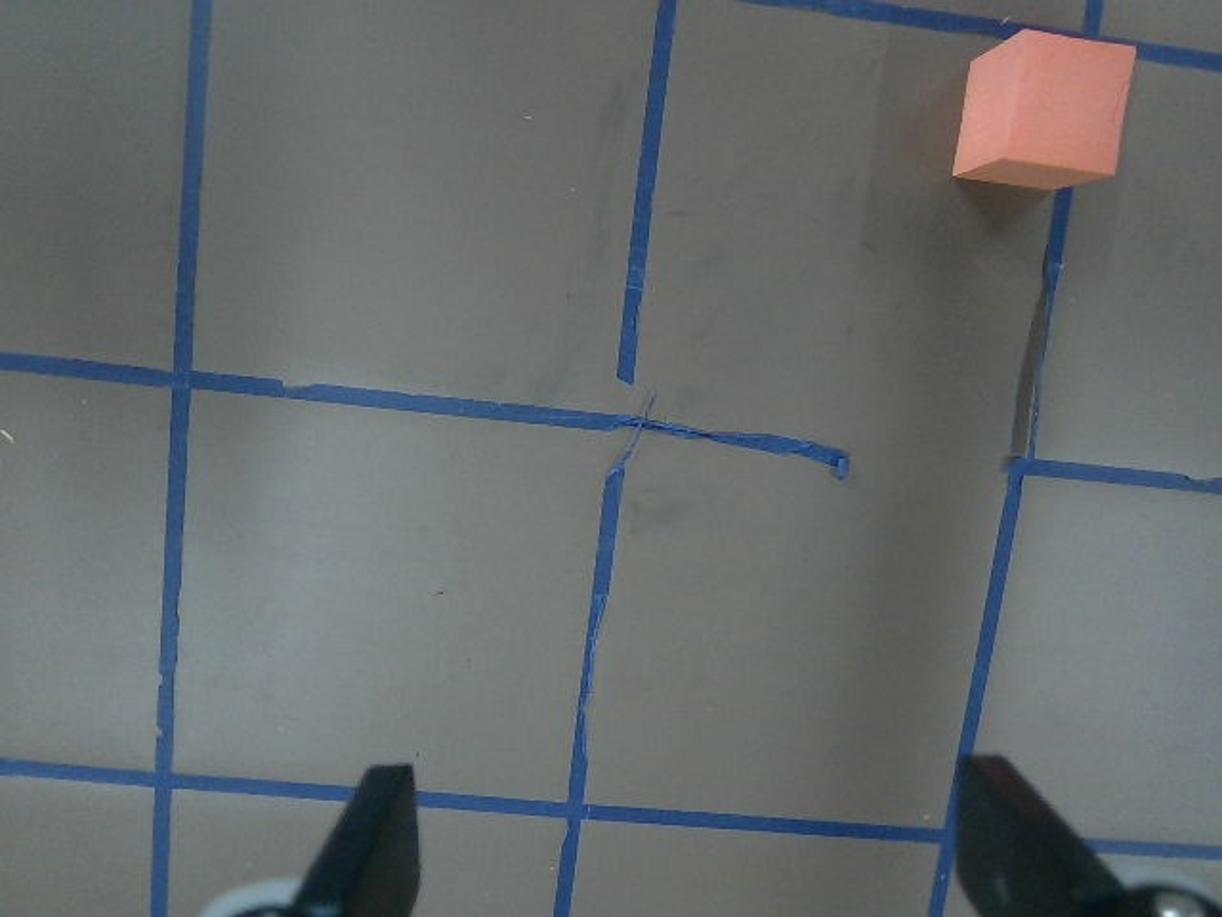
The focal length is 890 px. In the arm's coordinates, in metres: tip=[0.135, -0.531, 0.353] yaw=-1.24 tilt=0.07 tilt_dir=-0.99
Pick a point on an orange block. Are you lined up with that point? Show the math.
Orange block: at (1045, 100)
Spot straight below the gripper: (599, 510)
Offset right in the image: about 0.221 m
Offset up in the image: about 0.206 m
Image right, in the arm's axes = (cos(yaw), sin(yaw)) = (cos(-1.24), sin(-1.24)) = (0.325, -0.946)
Image up, in the arm's axes = (-sin(yaw), cos(yaw)) = (0.946, 0.325)
Move = offset right * image right + offset up * image up = 0.221 * (0.325, -0.946) + 0.206 * (0.946, 0.325) = (0.267, -0.142) m
Target = tip + move = (0.135, -0.531) + (0.267, -0.142) = (0.402, -0.673) m
Distance to move = sqrt(0.267^2 + (-0.142)^2) = 0.302 m
Lined up (within 0.02 m)? 0.302 >= 0.02, so no
